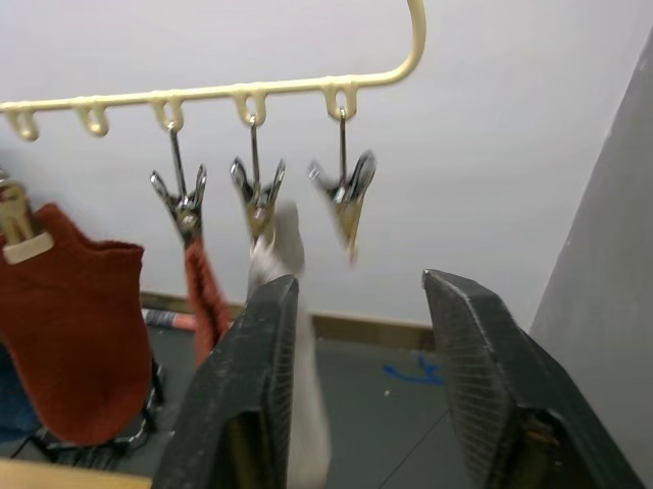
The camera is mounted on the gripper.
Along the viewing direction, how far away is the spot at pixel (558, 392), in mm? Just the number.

61

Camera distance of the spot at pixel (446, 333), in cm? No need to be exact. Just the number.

9

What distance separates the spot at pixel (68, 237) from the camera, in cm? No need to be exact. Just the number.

23

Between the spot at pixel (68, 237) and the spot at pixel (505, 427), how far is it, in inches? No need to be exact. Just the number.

10

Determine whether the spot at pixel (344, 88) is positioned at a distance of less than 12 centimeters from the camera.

nope

